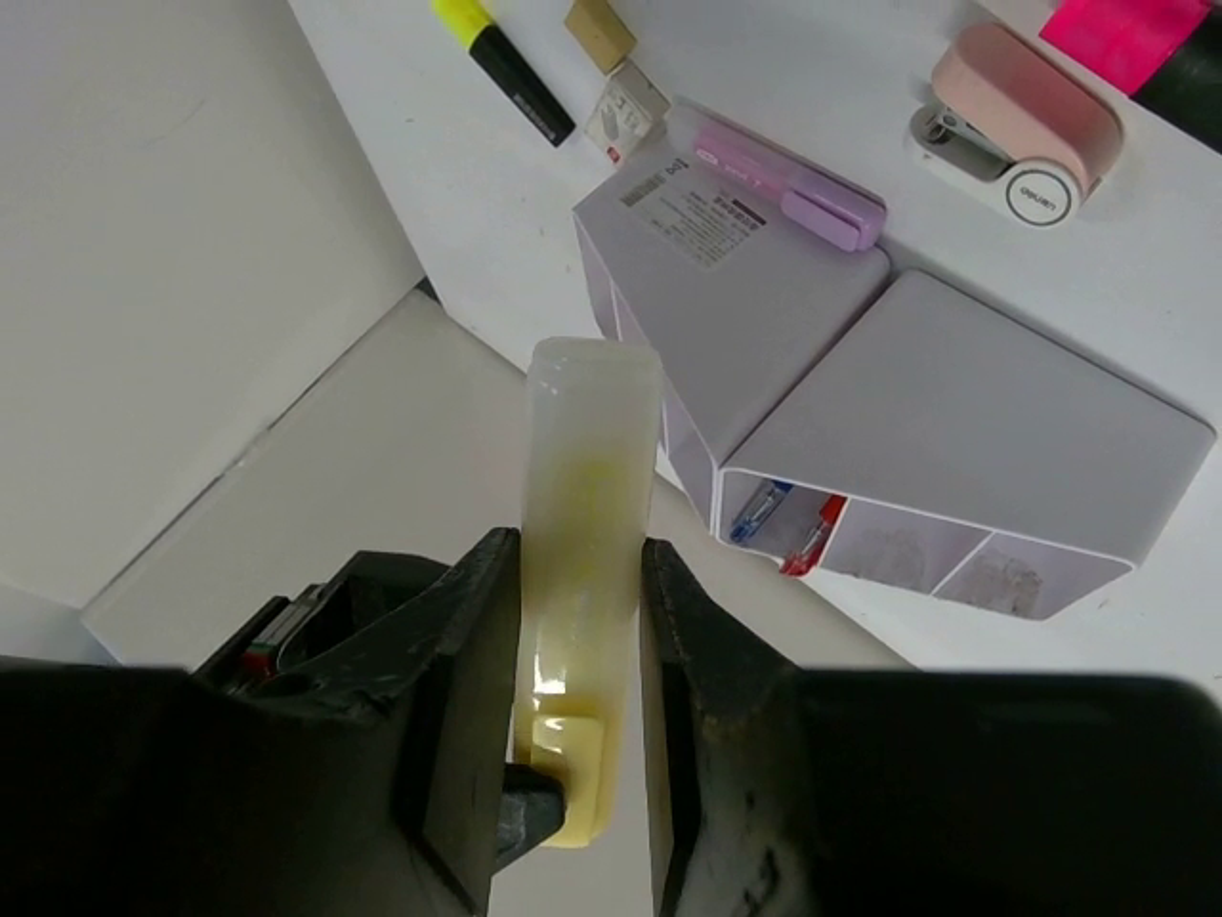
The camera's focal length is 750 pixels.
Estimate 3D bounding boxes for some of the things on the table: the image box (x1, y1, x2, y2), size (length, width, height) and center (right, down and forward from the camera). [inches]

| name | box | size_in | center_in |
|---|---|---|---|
| pink stapler | [909, 23, 1123, 227] | [2.4, 1.4, 1.1] | [5.3, -4.3, 9.6] |

